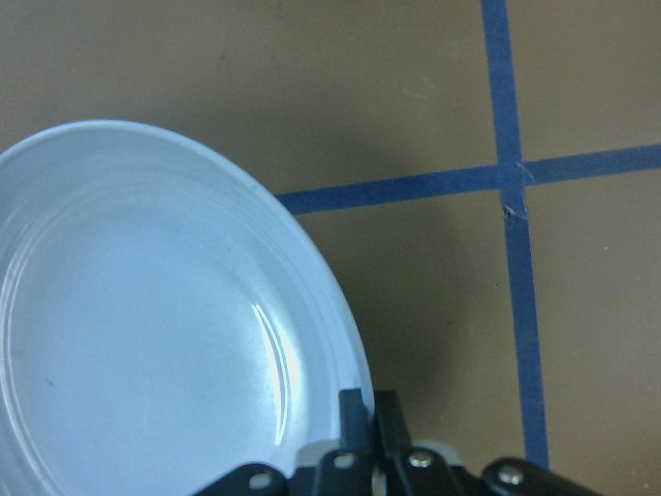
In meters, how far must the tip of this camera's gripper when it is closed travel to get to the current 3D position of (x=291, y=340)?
0.041

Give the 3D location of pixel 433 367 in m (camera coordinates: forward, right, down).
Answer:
(0.207, 0.043, 0.052)

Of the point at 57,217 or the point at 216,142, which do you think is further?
the point at 216,142

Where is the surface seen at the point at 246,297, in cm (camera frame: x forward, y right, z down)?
(18.2, -3.3, 1.9)

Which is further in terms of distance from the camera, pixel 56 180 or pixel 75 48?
pixel 75 48

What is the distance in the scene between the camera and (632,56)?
18.9 centimetres

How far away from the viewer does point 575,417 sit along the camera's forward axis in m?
0.204

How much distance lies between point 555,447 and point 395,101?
163 mm

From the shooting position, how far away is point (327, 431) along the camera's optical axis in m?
0.180

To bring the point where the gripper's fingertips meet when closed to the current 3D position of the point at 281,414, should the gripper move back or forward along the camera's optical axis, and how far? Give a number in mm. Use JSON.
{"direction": "forward", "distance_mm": 25}

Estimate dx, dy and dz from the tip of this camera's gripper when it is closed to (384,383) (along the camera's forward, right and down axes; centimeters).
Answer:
(5.0, 1.1, 0.2)

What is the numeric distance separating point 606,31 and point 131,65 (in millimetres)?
196

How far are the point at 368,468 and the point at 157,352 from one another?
109mm

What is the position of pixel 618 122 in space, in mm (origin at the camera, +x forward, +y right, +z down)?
(192, 115, -50)

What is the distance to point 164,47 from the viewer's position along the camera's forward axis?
20.4 cm

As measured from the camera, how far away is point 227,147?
20.6cm

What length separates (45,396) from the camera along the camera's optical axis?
0.636ft

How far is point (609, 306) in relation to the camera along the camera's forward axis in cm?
19.9

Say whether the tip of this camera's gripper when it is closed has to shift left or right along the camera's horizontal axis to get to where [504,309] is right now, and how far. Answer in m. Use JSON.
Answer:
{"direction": "right", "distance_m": 0.061}

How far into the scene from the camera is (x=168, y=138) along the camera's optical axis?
17.4cm

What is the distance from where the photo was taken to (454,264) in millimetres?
203

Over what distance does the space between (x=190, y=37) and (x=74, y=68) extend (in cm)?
5.4

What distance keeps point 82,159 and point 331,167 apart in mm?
96

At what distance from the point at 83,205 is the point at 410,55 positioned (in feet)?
0.466
